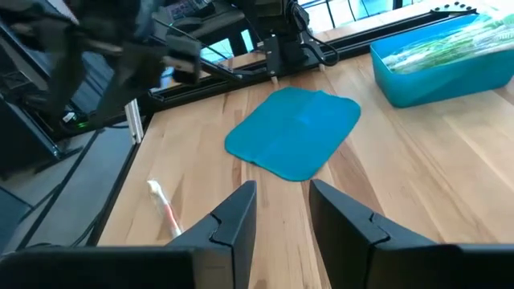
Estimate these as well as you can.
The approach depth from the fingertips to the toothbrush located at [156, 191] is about 27.7cm.
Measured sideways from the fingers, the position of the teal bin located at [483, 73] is 30.4cm right.
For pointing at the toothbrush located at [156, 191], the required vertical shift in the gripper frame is down.
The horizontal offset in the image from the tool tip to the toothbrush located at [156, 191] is 18.6cm left.
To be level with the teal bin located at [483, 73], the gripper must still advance 28.7cm.
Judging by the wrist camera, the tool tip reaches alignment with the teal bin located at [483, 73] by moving up.
